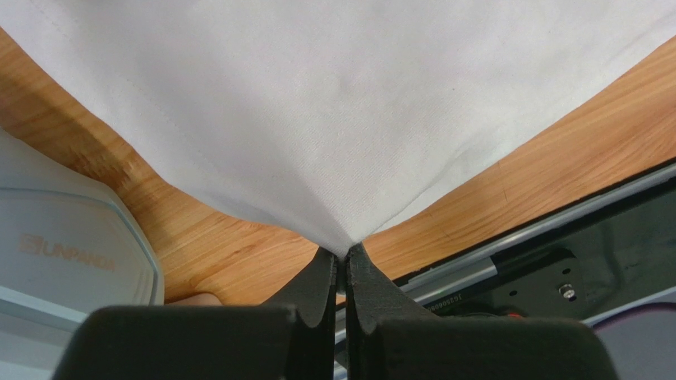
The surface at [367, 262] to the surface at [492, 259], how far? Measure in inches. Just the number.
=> 7.2
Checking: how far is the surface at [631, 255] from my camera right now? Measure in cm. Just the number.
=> 26.8
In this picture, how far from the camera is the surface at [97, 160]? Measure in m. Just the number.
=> 0.180
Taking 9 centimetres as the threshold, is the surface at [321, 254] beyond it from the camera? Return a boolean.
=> True
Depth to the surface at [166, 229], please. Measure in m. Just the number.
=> 0.210
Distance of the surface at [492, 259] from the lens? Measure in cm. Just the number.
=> 25.9
